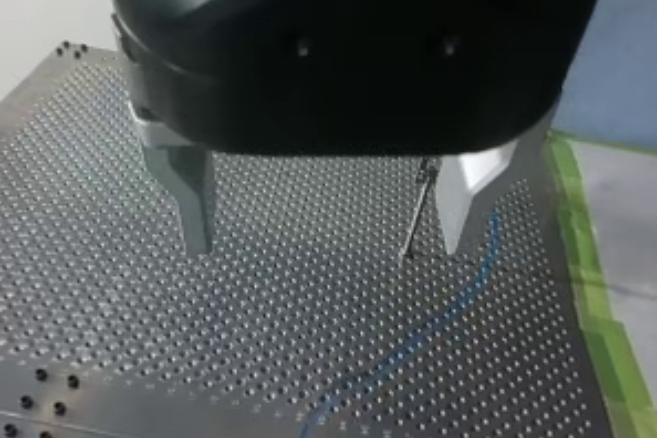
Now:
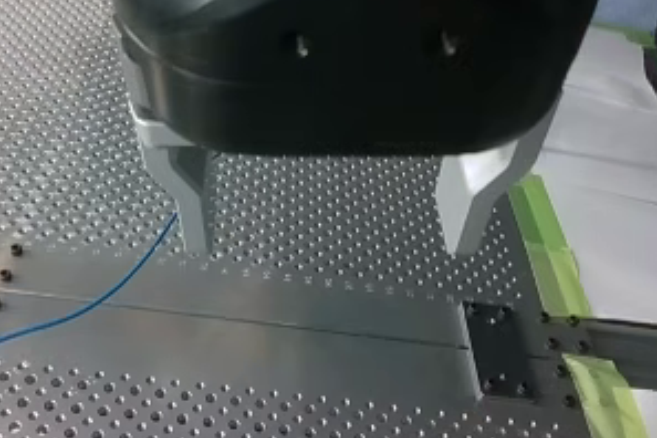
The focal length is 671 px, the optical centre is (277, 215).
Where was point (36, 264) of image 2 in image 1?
[90, 397]
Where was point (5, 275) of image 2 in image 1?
[59, 408]
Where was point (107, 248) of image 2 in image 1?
[161, 383]
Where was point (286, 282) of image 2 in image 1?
[341, 430]
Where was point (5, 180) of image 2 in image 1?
[71, 306]
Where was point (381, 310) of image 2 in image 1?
out of view
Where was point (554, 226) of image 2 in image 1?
[638, 382]
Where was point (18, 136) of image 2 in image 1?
[88, 261]
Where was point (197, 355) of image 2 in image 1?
out of view
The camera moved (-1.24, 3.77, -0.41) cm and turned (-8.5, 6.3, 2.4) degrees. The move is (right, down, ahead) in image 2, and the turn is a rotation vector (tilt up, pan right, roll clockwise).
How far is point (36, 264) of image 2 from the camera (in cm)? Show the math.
Match in image 1: (90, 397)
Lens distortion: small
Without the rotation = (90, 397) rotated by (8.5, -6.3, -2.4) degrees = (20, 307)
Shift in y = 307 - 264 = 43 px
Pixels from centre = 307 - 215 = 92 px
Depth = (focal length * move down - pixels from centre * move ahead) / shift = (671 * 3.77 - 92 * (-0.41)) / 43 = (2529.67 - (-37.72)) / 43 = 2567.39 / 43 = 59.7 cm
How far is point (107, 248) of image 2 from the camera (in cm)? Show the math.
Match in image 1: (161, 383)
Lens distortion: small
Without the rotation = (161, 383) rotated by (8.5, -6.3, -2.4) degrees = (92, 289)
Shift in y = 289 - 248 = 41 px
Pixels from centre = 289 - 215 = 74 px
Depth = (focal length * move down - pixels from centre * move ahead) / shift = (671 * 3.77 - 74 * (-0.41)) / 41 = (2529.67 - (-30.34)) / 41 = 2560.01 / 41 = 62.4 cm
